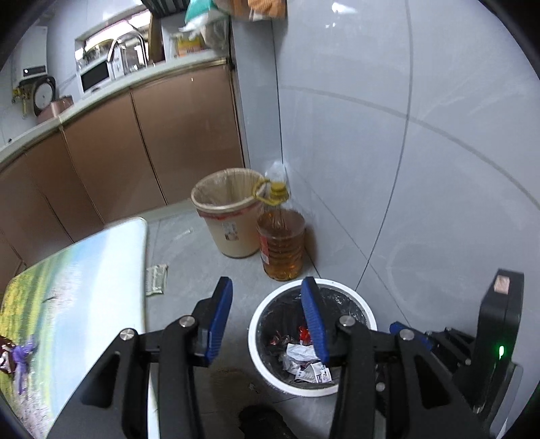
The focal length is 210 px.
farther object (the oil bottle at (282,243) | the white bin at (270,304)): the oil bottle
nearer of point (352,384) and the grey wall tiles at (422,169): point (352,384)
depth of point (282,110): 67.4 centimeters
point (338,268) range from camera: 56.8 centimeters
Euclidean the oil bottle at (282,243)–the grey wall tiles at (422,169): 45.3 centimeters
